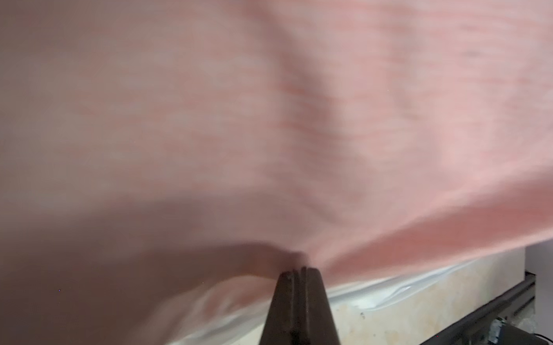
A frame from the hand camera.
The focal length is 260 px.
the surface at (378,342) z distance from camera = 255 millimetres
depth reading for the surface at (492,313) = 419 millimetres
depth of the surface at (378,318) = 253 millimetres
